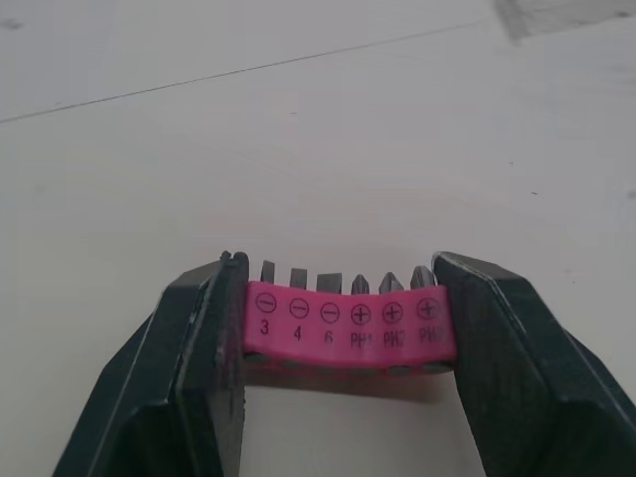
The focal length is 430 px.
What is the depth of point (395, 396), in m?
0.09
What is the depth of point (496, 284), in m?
0.07
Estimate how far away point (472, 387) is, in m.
0.08
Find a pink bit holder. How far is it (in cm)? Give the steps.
Location: (348, 324)
Opposite edges: (349, 368), (351, 294)
Size in the image = sqrt((351 - 349)^2 + (368 - 294)^2) = 74 px
Real size: about 1.6 cm
Depth = focal length * real size / size in the image = 430 * 1.6 / 74 = 9.3 cm
